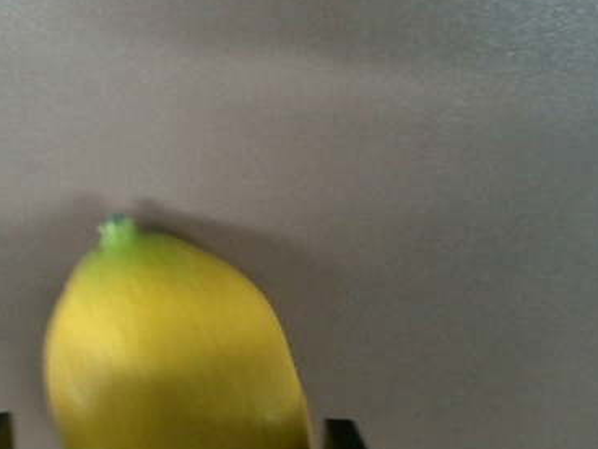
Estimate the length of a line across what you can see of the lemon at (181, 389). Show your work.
True size ~ 6.0 cm
Edge pixels: (59, 430), (289, 354)
Size in the image = sqrt((289 - 59)**2 + (430 - 354)**2) = 242 px
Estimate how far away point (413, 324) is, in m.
0.191
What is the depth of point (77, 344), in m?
0.152
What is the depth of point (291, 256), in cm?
18.2
